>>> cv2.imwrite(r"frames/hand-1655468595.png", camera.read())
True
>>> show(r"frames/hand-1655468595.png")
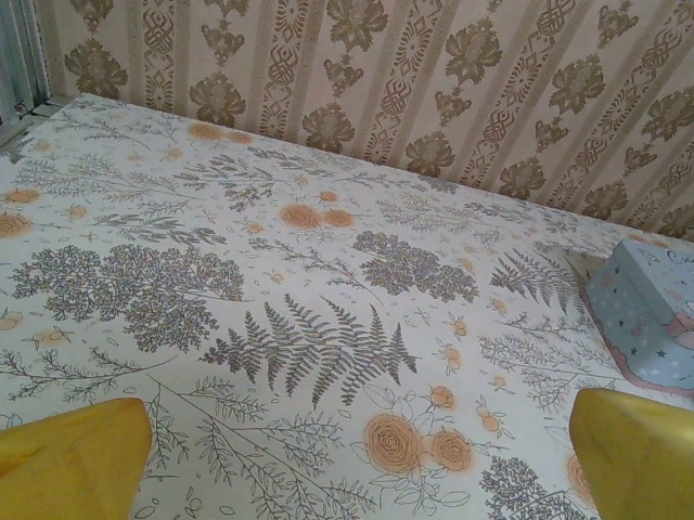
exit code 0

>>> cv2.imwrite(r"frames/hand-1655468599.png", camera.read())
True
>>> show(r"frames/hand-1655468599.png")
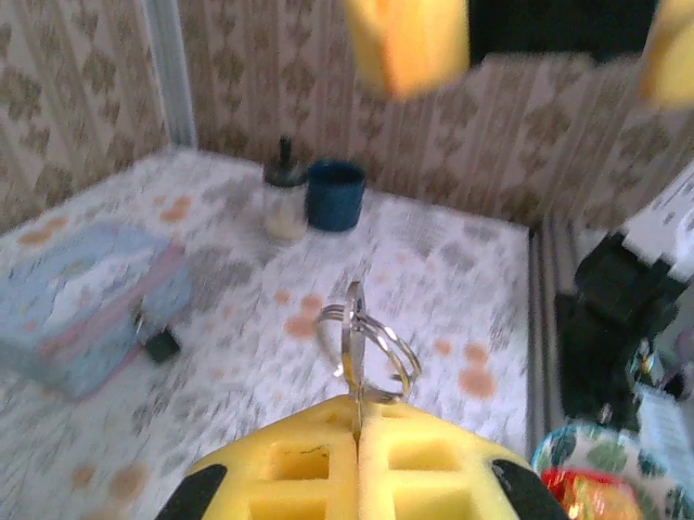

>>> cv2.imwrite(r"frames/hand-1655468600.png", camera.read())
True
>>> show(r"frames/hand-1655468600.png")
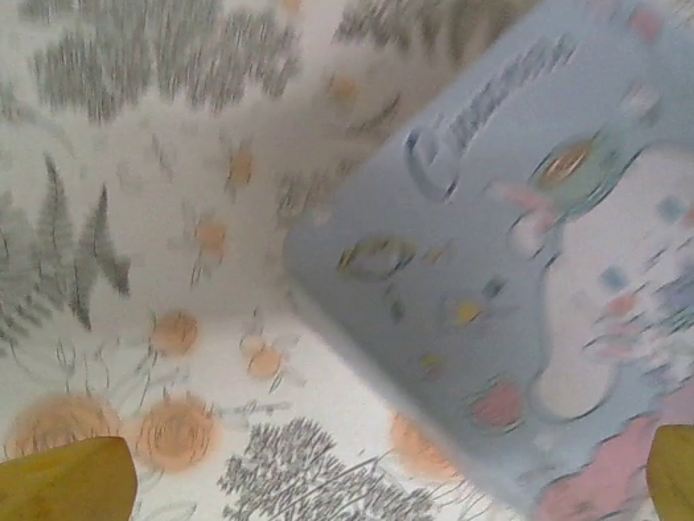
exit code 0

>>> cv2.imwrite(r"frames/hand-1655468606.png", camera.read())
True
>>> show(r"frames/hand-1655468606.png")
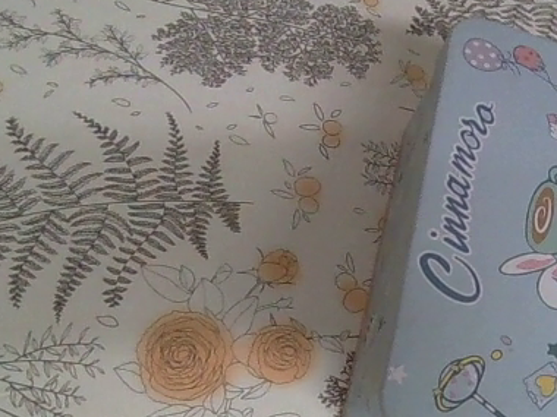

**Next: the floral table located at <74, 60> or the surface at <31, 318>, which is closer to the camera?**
surface at <31, 318>

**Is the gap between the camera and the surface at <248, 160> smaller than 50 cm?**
Yep

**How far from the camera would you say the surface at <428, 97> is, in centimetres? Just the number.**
24.1

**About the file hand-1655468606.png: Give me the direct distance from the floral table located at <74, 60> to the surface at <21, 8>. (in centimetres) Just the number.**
4.2

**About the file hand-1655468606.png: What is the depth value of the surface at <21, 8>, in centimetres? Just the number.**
31.3

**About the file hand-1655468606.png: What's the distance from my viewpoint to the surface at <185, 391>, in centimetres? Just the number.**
23.8

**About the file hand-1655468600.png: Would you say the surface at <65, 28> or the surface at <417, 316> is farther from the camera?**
surface at <65, 28>

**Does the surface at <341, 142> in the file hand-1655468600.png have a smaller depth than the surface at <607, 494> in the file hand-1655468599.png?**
Yep

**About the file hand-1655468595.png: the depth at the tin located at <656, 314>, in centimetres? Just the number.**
35.9

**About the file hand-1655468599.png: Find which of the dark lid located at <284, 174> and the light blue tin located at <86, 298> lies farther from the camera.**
dark lid

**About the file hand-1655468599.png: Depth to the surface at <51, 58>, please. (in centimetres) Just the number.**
60.0

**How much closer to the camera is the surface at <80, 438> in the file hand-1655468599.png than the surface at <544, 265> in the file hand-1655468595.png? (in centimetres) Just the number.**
12.1

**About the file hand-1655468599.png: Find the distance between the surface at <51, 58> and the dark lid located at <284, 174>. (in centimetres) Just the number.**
38.8

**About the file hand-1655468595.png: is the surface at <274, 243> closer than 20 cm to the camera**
Nope

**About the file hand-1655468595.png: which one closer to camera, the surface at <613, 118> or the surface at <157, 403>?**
surface at <157, 403>

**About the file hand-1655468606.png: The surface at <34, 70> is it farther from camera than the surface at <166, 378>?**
Yep

